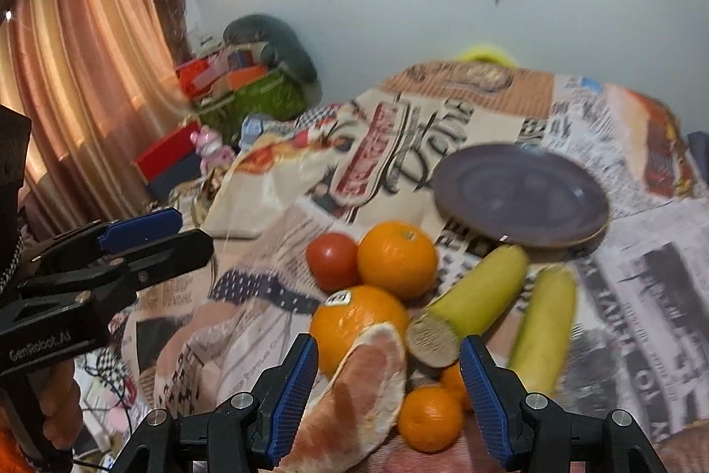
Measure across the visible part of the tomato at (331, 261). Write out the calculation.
Actual size: about 4.2 cm
Endpoints: (309, 269), (357, 254)
Size in pixels = sqrt((357 - 309)^2 + (269 - 254)^2) = 50 px
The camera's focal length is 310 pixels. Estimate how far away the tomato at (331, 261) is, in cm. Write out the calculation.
Depth = focal length * actual size / size in pixels = 310 * 4.2 / 50 = 26.0 cm
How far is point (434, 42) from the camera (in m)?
1.084
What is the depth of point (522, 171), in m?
0.320
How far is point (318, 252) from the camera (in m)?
0.244
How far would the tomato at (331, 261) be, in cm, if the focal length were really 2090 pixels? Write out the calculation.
Depth = focal length * actual size / size in pixels = 2090 * 4.2 / 50 = 175.6 cm
